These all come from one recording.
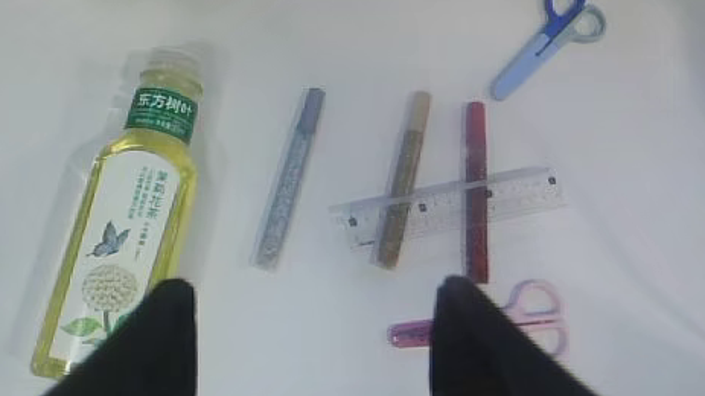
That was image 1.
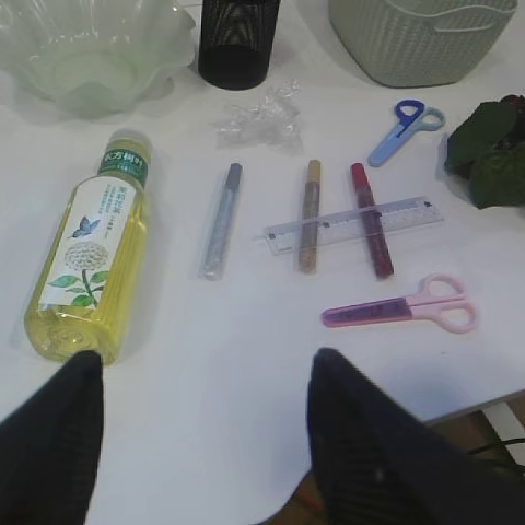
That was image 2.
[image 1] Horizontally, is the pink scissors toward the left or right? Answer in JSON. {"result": "right"}
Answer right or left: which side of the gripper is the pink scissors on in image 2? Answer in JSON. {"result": "right"}
